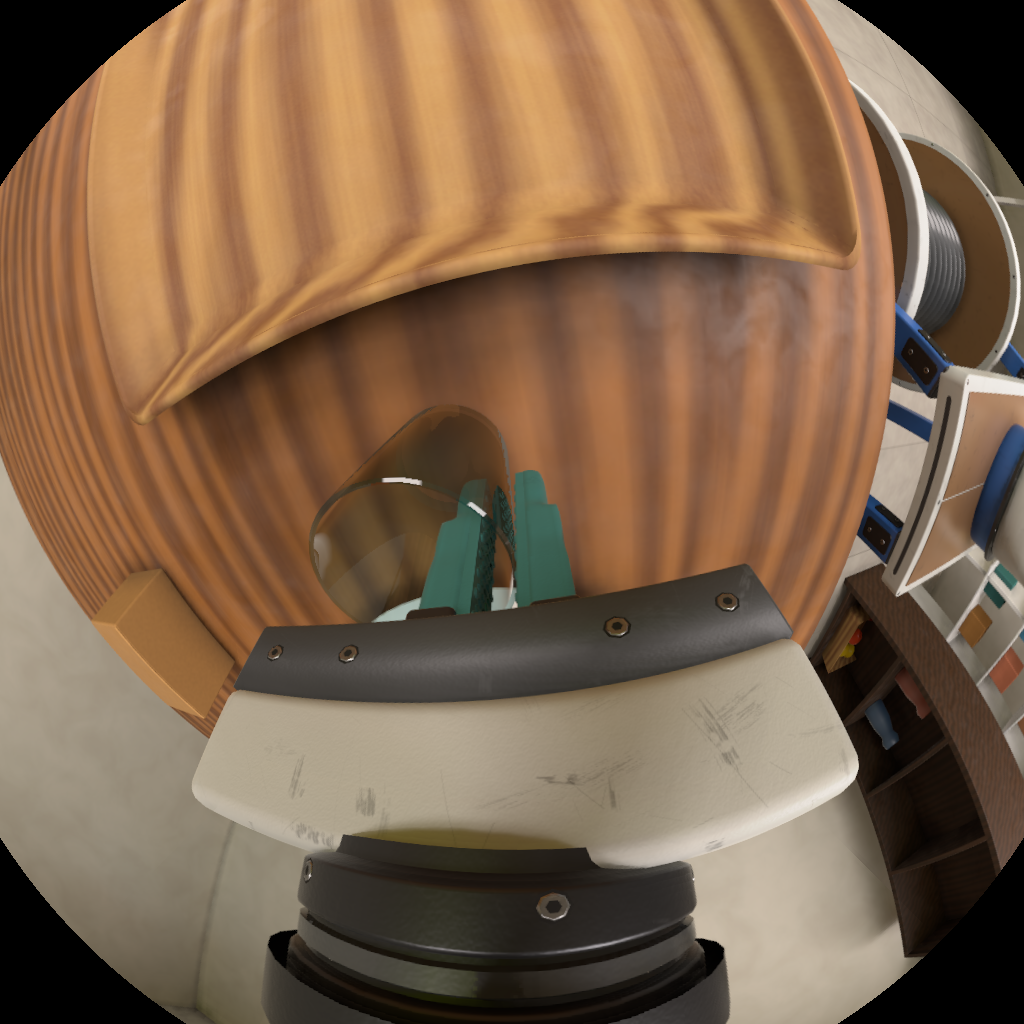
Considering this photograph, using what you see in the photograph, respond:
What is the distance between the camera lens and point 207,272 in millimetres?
127

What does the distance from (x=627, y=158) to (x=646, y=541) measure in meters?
0.228

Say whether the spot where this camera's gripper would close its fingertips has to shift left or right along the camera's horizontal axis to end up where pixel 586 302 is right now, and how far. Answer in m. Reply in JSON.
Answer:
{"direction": "right", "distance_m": 0.039}

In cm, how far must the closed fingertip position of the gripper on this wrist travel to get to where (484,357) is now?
7.5

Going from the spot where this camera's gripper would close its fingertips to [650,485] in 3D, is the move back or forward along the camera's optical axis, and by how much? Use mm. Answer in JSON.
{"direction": "forward", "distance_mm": 59}

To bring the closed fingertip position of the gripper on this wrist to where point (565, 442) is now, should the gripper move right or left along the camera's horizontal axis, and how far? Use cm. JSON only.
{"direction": "right", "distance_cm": 3.2}

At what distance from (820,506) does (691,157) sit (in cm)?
25.8

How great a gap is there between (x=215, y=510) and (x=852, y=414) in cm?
48.8

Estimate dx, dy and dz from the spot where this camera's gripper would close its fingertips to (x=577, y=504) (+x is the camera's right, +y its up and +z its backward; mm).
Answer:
(42, -2, -66)

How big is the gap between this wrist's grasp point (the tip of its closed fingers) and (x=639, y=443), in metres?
0.093

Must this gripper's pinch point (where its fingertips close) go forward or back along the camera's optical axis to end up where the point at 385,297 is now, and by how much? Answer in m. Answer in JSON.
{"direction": "back", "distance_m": 0.037}

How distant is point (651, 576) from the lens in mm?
250

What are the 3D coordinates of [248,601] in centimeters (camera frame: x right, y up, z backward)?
(-24.7, -8.4, -27.4)

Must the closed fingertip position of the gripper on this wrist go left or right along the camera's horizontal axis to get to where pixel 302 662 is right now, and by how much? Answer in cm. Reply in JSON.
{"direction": "left", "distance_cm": 4.0}

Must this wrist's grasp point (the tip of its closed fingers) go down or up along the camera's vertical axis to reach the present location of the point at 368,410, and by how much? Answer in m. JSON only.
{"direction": "up", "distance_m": 0.050}

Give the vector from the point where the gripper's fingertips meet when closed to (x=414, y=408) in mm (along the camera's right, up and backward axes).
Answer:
(-50, 49, -35)

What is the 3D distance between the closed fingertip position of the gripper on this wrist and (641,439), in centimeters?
9.4

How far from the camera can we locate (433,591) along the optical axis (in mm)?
94

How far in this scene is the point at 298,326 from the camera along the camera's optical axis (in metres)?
0.117

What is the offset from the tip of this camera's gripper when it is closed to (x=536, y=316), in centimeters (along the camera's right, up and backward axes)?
(1.5, 9.0, -1.0)
